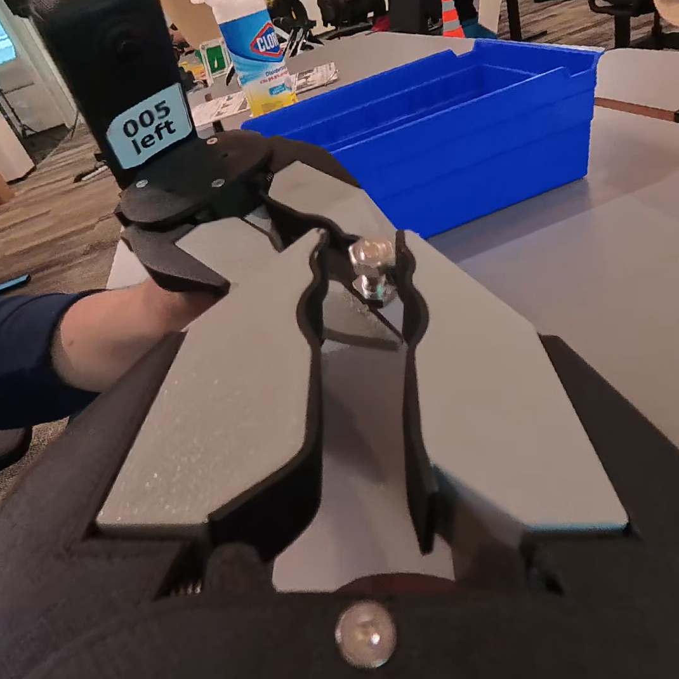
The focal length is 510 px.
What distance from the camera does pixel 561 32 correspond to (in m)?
3.808

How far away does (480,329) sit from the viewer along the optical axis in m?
0.095

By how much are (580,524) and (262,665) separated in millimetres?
40

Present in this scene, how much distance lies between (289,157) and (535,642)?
21.4cm

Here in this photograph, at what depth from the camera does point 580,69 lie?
38.2cm

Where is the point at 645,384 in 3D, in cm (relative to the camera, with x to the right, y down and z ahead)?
(15.3, 2.0, 25.0)

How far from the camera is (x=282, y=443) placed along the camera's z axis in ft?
0.251

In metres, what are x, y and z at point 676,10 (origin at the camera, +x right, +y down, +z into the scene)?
(0.242, -0.237, 0.327)

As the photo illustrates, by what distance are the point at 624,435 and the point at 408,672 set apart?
0.046 meters

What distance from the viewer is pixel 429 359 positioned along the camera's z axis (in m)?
0.089

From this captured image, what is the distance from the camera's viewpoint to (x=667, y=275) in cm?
30.3

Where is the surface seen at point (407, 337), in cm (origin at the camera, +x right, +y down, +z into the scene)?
(1.6, -0.1, 11.5)

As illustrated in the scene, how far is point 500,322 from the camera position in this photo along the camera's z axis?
0.316ft

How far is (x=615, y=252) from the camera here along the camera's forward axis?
0.334 meters

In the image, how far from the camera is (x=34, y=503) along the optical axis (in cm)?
7.0
